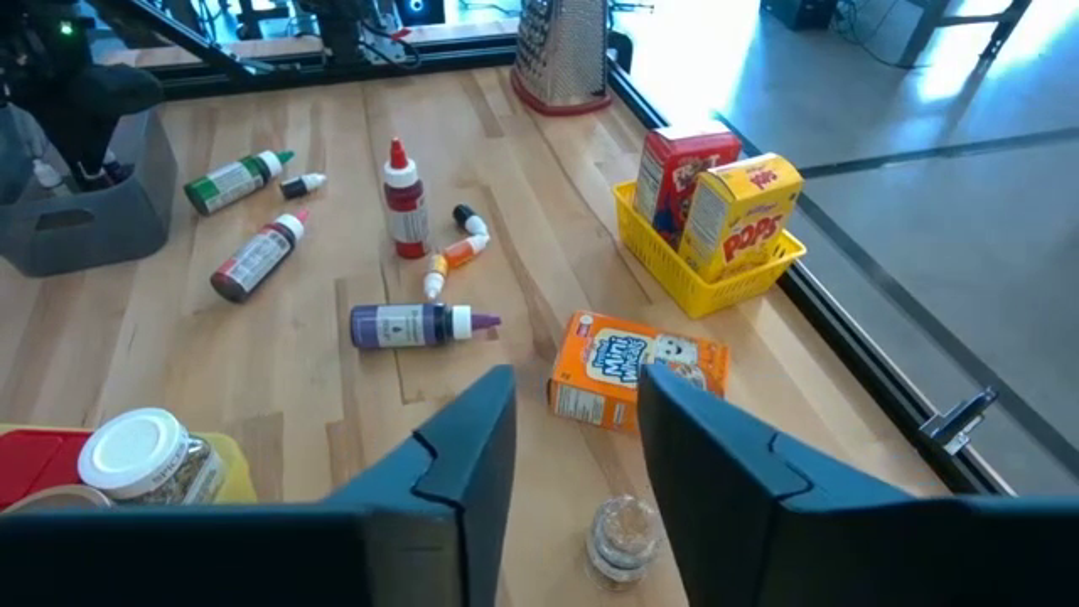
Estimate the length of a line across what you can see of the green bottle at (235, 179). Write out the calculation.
Physical span ~ 12.1 cm
Edges: (191, 202), (291, 152)
Span in the image = sqrt((291 - 191)**2 + (202 - 152)**2) = 112 px
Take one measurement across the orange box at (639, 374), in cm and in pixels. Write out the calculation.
Physical span ~ 8.1 cm
Edges: (626, 430), (651, 327)
Span in the image = sqrt((651 - 626)**2 + (430 - 327)**2) = 106 px
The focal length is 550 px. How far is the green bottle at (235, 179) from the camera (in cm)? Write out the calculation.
Distance from the camera = focal length * physical span / span in the image = 550 * 12.1 / 112 = 59.4 cm
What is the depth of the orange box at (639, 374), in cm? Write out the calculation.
Distance from the camera = focal length * physical span / span in the image = 550 * 8.1 / 106 = 42.0 cm
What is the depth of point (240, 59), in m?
0.740
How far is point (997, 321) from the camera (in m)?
1.660
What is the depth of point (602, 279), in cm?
52.1
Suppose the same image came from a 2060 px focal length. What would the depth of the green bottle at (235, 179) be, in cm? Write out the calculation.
Distance from the camera = focal length * physical span / span in the image = 2060 * 12.1 / 112 = 222.6 cm
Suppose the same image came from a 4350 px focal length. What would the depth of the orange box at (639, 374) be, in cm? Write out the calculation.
Distance from the camera = focal length * physical span / span in the image = 4350 * 8.1 / 106 = 332.4 cm
